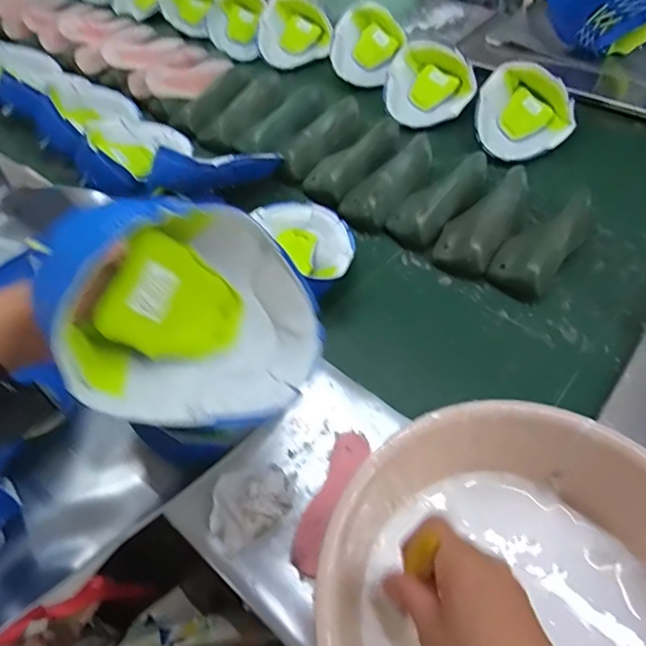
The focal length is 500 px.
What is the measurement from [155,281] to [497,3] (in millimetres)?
1417

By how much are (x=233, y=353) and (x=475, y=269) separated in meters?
0.461

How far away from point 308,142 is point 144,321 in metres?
0.659

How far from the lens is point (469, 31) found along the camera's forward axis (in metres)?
1.200

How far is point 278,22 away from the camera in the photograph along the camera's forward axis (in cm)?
119.4

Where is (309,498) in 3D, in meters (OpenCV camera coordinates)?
(-0.014, 0.186, 0.525)

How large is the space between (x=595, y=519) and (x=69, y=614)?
484mm

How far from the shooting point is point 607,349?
64.9cm

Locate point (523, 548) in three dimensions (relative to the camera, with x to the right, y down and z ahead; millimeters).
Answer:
(183, 206, 451)

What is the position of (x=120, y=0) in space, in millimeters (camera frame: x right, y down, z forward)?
(-575, -916, 1406)

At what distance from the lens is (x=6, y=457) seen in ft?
1.714

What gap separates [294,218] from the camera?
77.9 cm

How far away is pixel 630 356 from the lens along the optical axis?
0.625 metres

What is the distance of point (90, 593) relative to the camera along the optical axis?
1.517 ft

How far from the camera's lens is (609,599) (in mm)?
426

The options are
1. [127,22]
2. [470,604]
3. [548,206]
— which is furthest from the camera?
[127,22]

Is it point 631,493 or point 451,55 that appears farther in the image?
point 451,55

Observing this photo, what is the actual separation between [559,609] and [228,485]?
324 mm

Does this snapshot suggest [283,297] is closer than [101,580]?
Yes

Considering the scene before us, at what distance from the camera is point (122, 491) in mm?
533

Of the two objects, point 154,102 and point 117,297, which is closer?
point 117,297

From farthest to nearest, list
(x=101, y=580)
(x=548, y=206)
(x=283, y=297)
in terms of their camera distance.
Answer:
(x=548, y=206)
(x=101, y=580)
(x=283, y=297)

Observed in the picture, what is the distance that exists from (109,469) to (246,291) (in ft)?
0.954
